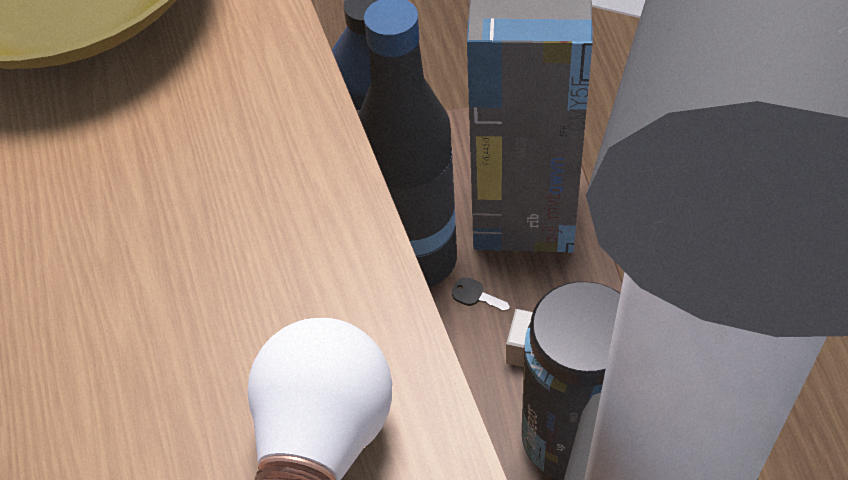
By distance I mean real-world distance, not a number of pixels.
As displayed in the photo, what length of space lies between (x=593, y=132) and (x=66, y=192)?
1.556 metres

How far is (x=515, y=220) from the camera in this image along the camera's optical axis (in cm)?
78.8

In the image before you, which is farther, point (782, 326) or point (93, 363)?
point (93, 363)

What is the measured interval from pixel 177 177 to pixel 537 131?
30.5cm

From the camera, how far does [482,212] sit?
0.783 meters

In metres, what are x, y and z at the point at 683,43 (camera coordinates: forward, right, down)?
(0.246, 0.056, -0.042)

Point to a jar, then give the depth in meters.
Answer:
(564, 368), 0.604 meters

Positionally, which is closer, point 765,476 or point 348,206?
point 348,206

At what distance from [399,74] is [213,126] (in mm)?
194

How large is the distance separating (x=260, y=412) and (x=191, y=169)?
142mm

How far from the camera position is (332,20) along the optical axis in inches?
84.36

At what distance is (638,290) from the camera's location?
33.3 centimetres

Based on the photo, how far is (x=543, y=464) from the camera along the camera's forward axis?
701mm

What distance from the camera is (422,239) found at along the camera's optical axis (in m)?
0.755

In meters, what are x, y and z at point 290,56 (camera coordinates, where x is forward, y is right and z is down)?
(0.499, -0.058, -0.080)

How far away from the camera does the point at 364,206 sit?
1.470 ft

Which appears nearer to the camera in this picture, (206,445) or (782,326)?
(782,326)

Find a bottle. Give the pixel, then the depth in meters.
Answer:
(410, 136), 0.681 meters

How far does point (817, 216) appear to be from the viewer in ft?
0.801
